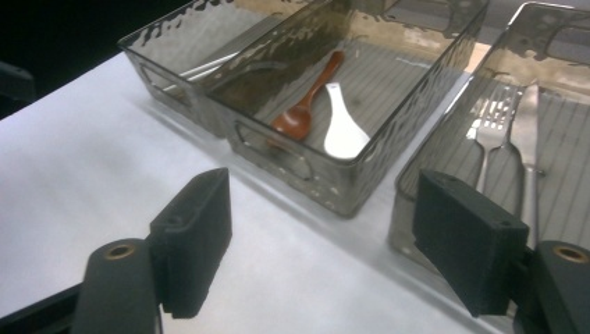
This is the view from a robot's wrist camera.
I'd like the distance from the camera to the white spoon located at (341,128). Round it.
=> 29cm
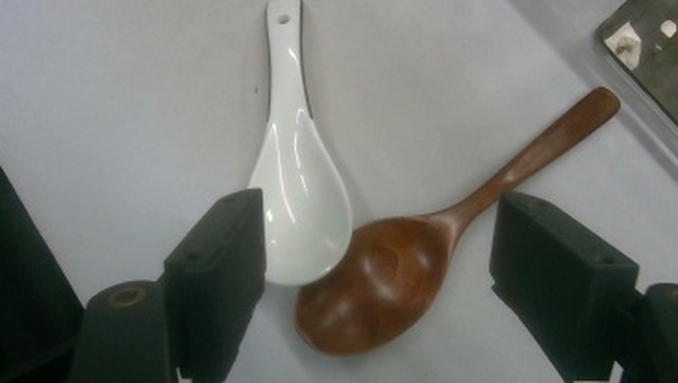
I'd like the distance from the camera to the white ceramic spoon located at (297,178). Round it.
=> 16cm
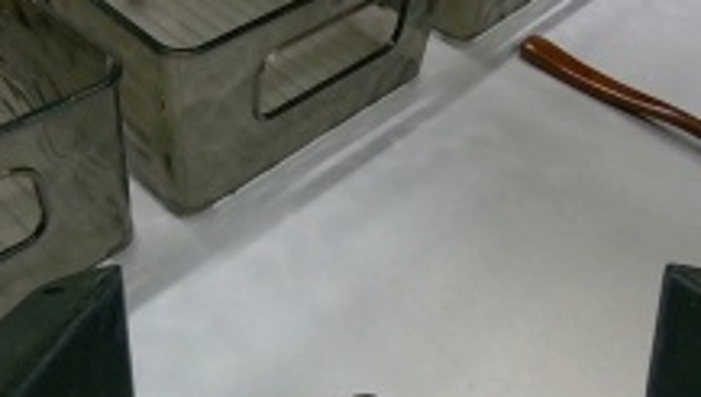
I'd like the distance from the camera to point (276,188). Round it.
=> 28cm
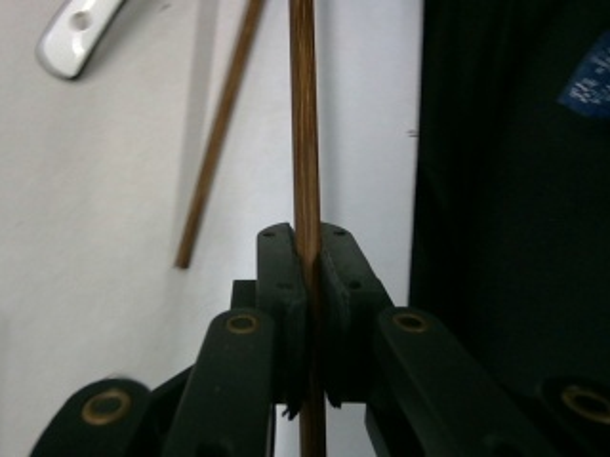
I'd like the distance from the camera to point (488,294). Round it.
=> 19cm
